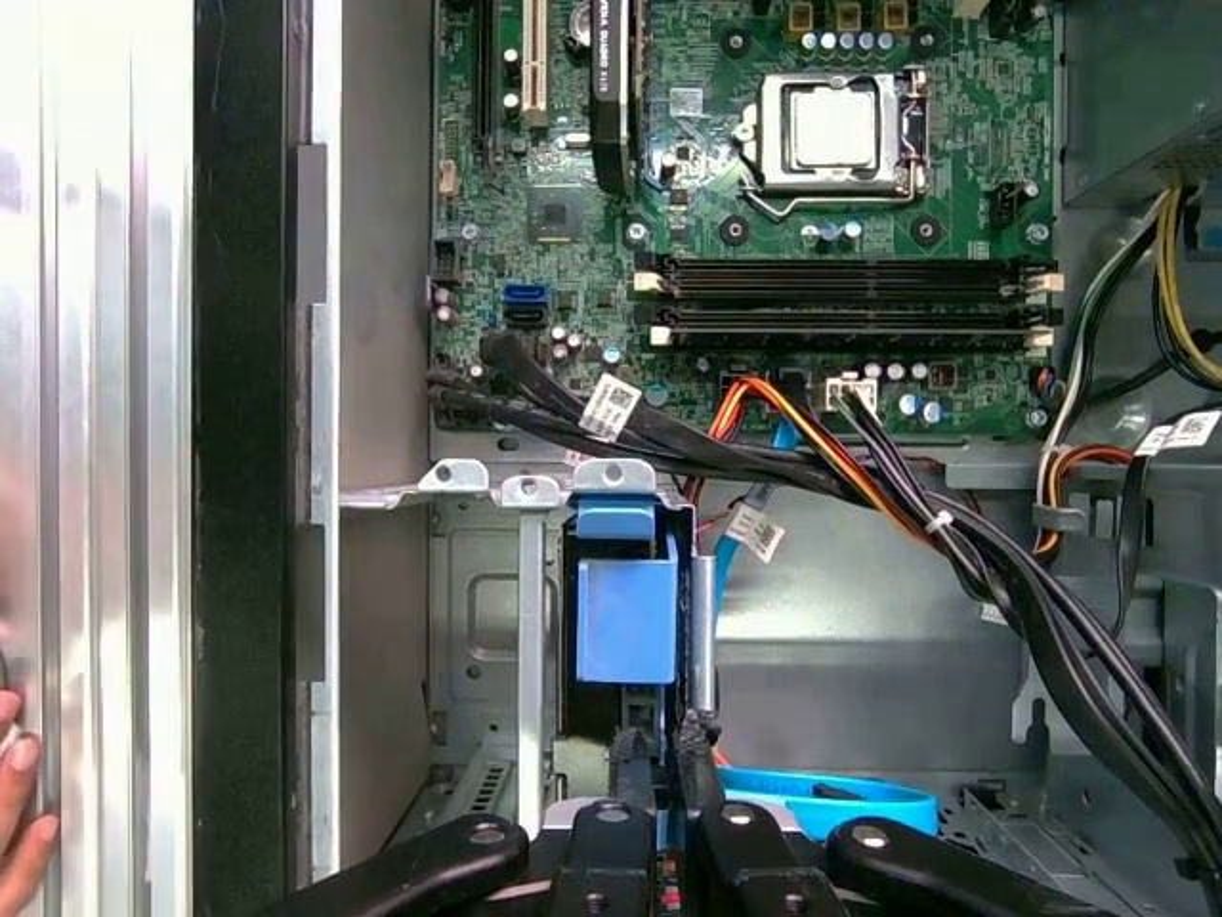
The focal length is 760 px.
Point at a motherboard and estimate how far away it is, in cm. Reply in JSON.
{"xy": [764, 190], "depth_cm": 29.4}
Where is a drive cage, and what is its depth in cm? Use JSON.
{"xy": [533, 650], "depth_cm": 16.3}
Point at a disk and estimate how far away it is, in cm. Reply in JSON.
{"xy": [627, 616], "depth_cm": 16.0}
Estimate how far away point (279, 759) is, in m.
0.146
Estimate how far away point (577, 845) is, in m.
0.103
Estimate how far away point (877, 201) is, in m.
0.295
